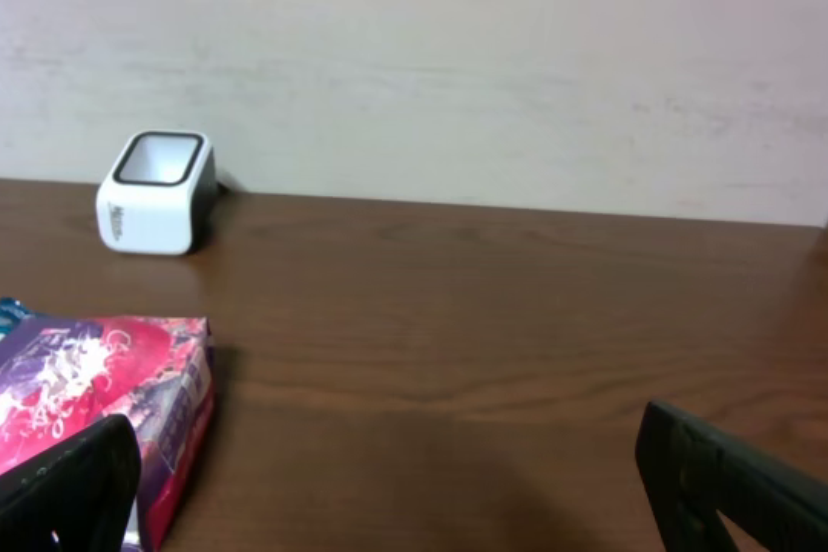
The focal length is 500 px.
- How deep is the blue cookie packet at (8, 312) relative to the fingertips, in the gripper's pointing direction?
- Roughly 22.2cm.
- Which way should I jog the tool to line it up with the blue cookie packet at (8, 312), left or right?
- Left.
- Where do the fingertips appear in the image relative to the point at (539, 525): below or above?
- Above.
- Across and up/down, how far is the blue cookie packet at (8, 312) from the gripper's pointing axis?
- Left: 25.4cm, then down: 9.3cm.
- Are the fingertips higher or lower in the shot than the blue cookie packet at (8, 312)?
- Lower.
